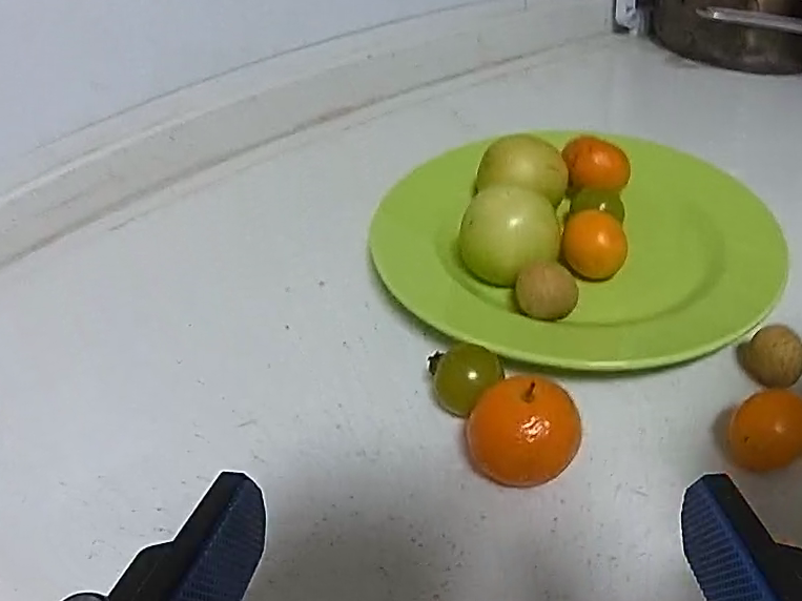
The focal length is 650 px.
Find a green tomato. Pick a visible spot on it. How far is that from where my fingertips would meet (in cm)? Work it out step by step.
Where the fingertips would meet: pixel (472, 478), depth ≈ 13.1 cm
Green tomato: pixel (466, 377), depth ≈ 24.3 cm
Forward = object depth - fingertip depth = 24.3 - 13.1 = 11.2 cm
Right of the fingertips ≈ -0.3 cm
Down from the fingertips ≈ -0.9 cm
Distance = √(forward² + right² + down²) = √(11.2² + (-0.3)² + (-0.9)²) = 11.2 cm
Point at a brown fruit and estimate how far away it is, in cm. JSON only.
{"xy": [772, 356], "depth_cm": 25.0}
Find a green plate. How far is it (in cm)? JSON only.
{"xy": [690, 268], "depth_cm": 32.0}
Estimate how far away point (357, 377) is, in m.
0.277
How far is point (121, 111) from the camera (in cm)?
39.3
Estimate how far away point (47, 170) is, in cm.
37.0
